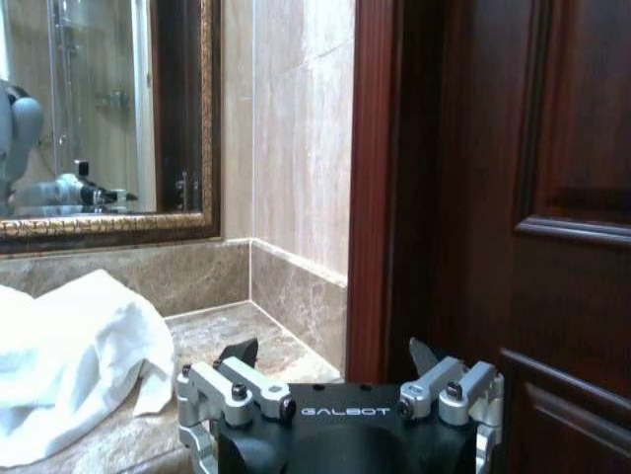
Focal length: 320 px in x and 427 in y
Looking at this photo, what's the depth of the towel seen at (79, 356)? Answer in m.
0.407
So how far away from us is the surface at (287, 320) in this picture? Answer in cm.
65.9
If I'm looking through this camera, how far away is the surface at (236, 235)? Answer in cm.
78.0
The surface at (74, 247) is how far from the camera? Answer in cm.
58.9
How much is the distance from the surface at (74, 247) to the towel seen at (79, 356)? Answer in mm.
254
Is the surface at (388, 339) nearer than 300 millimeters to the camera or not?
No
